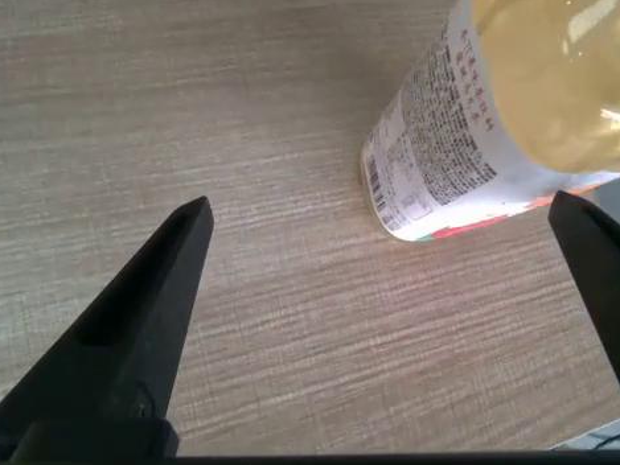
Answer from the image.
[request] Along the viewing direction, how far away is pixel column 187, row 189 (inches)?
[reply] Approximately 9.5 inches.
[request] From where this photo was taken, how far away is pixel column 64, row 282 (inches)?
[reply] Approximately 8.8 inches.
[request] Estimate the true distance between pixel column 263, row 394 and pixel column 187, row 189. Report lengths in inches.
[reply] Approximately 4.6 inches.
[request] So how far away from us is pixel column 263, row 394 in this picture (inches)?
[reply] Approximately 8.6 inches.
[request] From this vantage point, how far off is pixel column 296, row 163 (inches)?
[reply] Approximately 9.9 inches.
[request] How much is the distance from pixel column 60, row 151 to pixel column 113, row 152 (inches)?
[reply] Approximately 1.0 inches.
